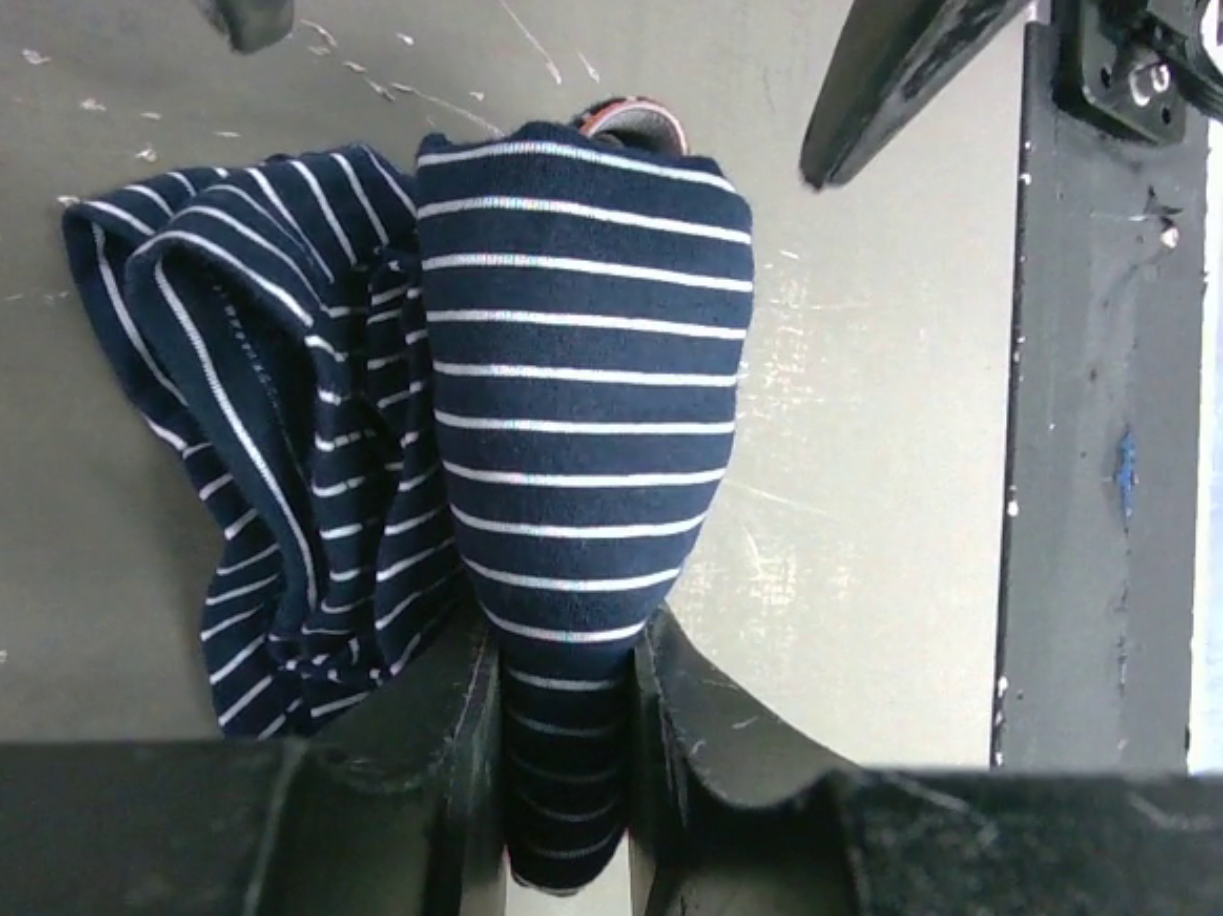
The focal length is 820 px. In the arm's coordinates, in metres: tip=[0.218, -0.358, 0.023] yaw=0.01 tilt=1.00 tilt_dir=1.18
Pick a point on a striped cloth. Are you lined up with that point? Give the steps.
Striped cloth: at (438, 389)
Where the gripper would land if it went straight down: (536, 596)
Error right in the picture: about -0.037 m
Error up in the picture: about 0.031 m
Picture right, in the arm's axes = (cos(yaw), sin(yaw)) = (cos(0.01), sin(0.01)) = (1.000, 0.010)
Picture up, in the arm's axes = (-sin(yaw), cos(yaw)) = (-0.010, 1.000)
Move = error right * picture right + error up * picture up = -0.037 * (1.000, 0.010) + 0.031 * (-0.010, 1.000) = (-0.037, 0.031) m
New position = tip + move = (0.218, -0.358) + (-0.037, 0.031) = (0.181, -0.327) m
Length of the move = sqrt((-0.037)^2 + 0.031^2) = 0.048 m
Lined up (within 0.02 m)? 0.048 >= 0.02, so no
